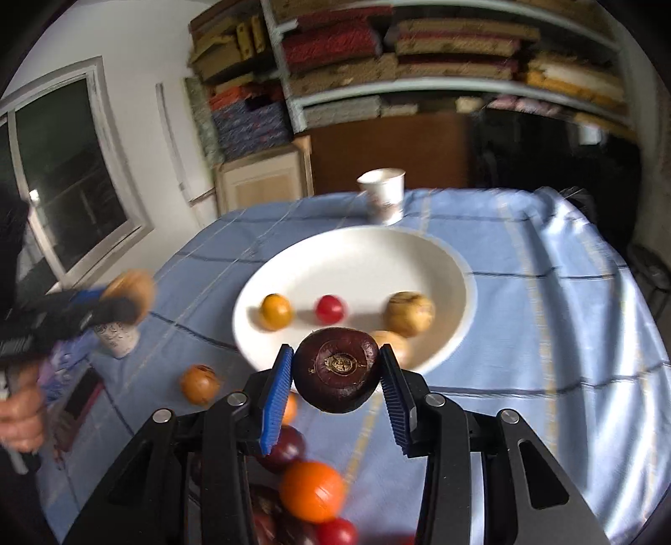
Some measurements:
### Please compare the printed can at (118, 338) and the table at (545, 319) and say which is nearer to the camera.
The table.

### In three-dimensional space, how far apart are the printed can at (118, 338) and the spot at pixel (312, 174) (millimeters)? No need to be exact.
1222mm.

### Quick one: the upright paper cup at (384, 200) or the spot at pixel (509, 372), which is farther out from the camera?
The upright paper cup at (384, 200).

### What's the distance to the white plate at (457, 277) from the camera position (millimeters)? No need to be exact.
254mm.

